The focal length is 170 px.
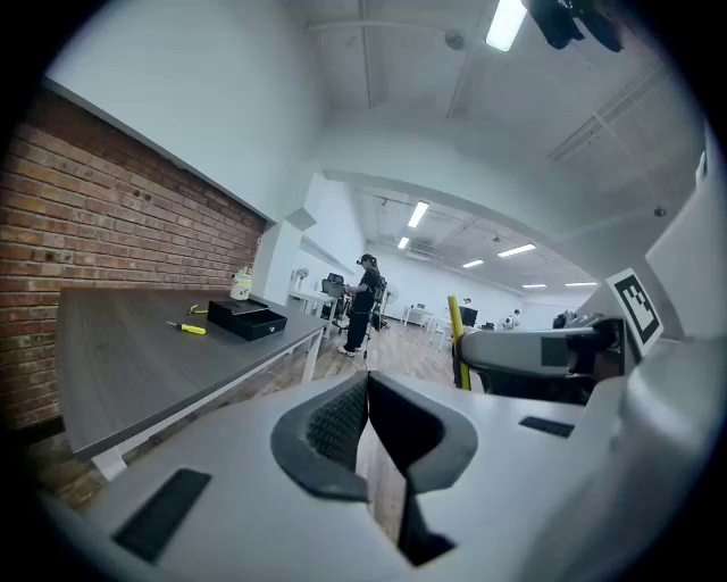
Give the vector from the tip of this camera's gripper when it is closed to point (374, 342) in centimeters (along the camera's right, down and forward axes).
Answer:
(20.8, 104.6, 331.1)

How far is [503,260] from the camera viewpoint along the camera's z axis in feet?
13.43

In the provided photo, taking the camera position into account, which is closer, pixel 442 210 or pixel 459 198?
pixel 459 198

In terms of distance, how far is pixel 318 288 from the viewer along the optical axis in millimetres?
3510

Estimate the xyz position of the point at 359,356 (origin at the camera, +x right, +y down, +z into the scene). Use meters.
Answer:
(-0.065, 1.035, 2.533)

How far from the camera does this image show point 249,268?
141.6 centimetres

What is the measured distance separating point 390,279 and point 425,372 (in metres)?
3.19

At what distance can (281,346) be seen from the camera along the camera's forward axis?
1.891ft

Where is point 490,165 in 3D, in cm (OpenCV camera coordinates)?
(139.2, -136.7, 138.6)

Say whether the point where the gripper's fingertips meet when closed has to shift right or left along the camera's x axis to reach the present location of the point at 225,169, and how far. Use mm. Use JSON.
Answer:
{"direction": "left", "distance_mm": 849}

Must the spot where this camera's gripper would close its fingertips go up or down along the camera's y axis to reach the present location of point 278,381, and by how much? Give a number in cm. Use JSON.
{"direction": "down", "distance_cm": 78.5}

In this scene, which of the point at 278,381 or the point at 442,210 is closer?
the point at 278,381

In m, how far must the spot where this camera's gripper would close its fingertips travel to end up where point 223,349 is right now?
0.54

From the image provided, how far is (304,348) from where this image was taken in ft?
7.27

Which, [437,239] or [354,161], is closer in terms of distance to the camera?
[354,161]

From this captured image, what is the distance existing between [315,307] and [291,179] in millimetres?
2511

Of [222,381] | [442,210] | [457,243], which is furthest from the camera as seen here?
[457,243]

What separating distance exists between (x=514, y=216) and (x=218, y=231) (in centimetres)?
266.5

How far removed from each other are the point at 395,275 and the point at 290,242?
12.939 ft

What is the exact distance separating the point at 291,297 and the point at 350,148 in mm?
1960

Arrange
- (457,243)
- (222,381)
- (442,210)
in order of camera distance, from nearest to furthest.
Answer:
(222,381)
(442,210)
(457,243)

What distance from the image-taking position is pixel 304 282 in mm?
2788

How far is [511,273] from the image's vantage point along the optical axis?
427.4cm

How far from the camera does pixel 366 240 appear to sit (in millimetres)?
5375

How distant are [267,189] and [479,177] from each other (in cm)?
203.9

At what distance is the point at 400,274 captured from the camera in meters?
5.18

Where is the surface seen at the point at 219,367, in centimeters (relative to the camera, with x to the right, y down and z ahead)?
(-36.1, 19.8, 33.3)
